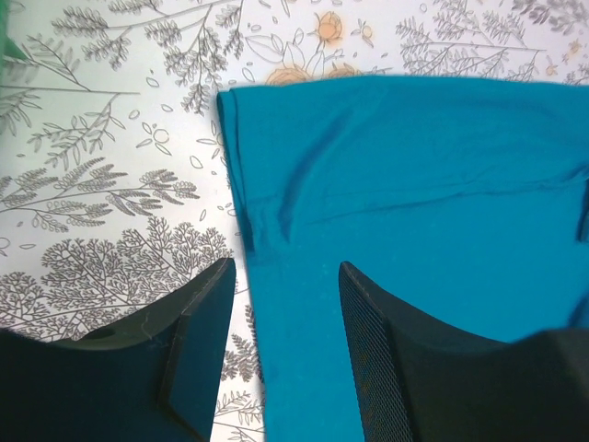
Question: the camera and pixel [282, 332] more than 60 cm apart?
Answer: no

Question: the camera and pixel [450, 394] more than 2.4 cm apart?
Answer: yes

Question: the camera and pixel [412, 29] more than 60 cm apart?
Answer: no

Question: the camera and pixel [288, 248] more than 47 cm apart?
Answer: no

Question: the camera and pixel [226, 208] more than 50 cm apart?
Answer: no

